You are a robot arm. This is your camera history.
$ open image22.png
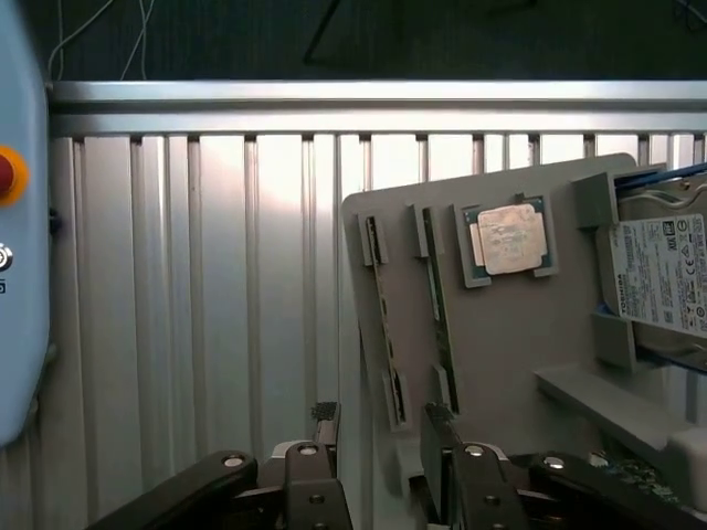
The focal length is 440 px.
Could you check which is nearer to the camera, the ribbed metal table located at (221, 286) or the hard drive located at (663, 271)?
hard drive
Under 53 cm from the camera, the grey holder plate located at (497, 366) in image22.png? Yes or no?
yes
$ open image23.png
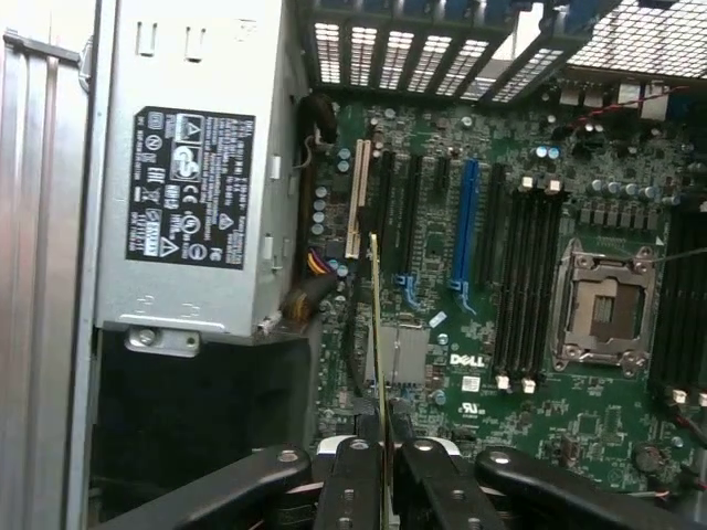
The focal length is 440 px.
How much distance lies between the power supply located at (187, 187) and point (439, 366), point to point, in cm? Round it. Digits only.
23
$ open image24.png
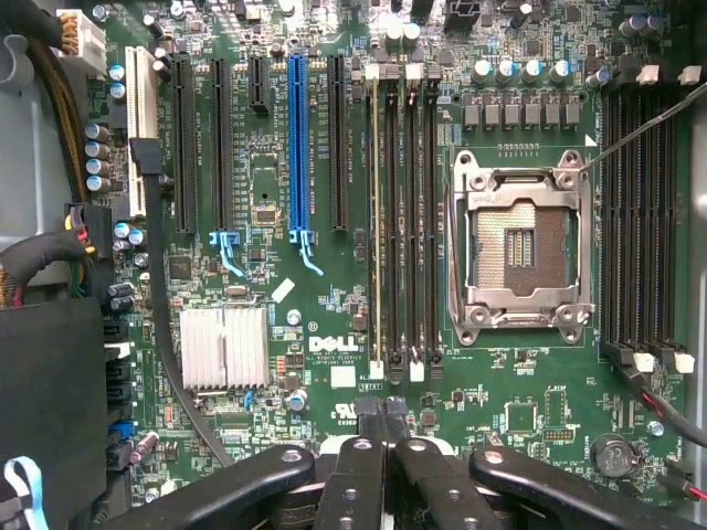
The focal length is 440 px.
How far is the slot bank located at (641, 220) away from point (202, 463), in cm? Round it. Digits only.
27
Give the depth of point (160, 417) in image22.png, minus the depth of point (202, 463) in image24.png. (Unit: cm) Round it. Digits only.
7
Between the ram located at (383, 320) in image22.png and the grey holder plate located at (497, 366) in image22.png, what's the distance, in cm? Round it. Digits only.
9
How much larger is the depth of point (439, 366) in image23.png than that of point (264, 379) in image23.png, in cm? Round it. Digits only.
14
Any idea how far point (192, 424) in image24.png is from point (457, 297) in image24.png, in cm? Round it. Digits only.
16
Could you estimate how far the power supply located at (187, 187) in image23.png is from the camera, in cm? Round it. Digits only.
18
